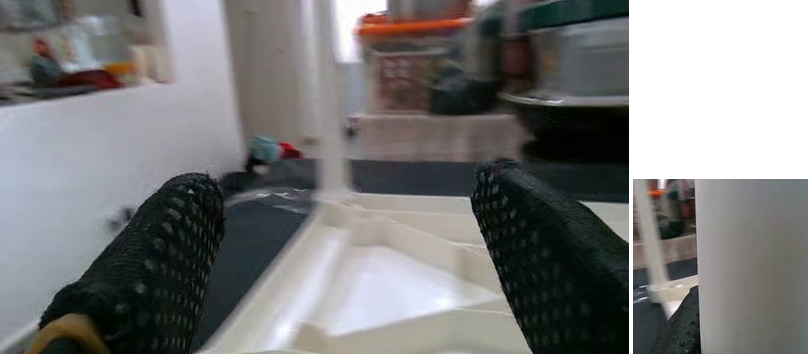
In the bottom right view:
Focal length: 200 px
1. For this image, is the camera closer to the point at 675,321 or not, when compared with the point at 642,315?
Yes.
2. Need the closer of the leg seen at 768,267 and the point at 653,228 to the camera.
The leg seen at 768,267.
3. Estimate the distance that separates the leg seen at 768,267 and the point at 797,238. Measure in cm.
1.1 cm.
